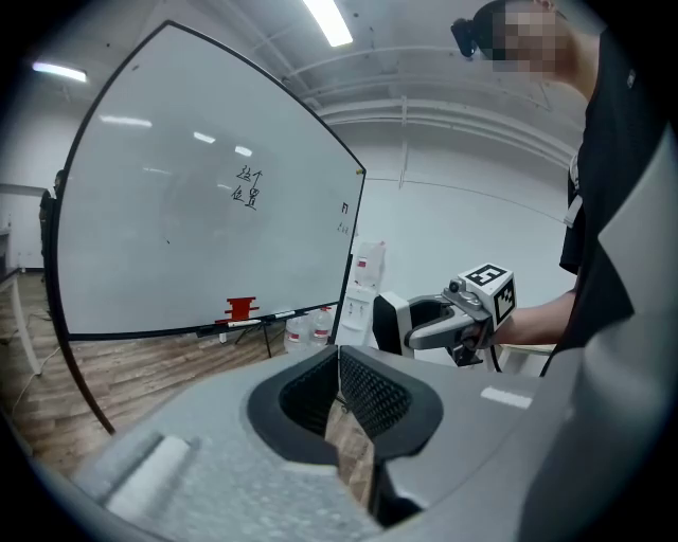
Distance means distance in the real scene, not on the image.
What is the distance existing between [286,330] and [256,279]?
137.0 centimetres

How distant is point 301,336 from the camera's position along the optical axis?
1694 millimetres

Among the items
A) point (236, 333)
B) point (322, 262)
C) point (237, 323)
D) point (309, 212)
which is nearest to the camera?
point (237, 323)

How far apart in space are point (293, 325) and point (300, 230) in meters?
1.331

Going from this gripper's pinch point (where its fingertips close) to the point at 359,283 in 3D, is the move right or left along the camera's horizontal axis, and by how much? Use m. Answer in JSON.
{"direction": "right", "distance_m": 0.205}

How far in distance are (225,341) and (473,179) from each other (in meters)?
3.532

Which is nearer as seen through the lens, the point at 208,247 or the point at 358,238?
the point at 208,247

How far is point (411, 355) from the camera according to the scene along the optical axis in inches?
7.67

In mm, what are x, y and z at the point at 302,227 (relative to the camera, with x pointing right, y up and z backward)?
(-166, 185, -681)

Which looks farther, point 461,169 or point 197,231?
point 461,169

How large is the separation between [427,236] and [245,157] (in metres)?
1.804

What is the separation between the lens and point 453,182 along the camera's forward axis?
156.9 centimetres

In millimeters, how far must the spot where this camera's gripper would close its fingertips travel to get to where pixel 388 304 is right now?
96

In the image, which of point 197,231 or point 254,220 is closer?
point 197,231

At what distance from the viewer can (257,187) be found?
47.5cm

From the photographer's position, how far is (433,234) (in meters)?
1.642

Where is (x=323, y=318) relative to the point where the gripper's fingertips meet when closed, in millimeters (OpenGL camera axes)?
(-206, -539, -1756)

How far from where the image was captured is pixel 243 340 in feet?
5.339

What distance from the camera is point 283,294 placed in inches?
26.29

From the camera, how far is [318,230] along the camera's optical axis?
0.769m

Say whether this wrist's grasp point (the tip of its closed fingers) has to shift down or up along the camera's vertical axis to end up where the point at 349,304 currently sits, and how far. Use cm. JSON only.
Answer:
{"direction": "down", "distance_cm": 32.6}

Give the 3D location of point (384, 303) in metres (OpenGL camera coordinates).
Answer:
(0.056, -0.044, -0.199)

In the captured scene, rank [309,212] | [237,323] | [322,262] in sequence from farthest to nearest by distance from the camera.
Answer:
[322,262] > [309,212] > [237,323]

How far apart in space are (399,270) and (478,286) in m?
1.627

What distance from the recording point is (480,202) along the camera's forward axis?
145.6 cm

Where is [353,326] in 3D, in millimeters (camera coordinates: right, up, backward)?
(141, -620, -1653)

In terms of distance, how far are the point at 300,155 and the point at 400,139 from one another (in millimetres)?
2065
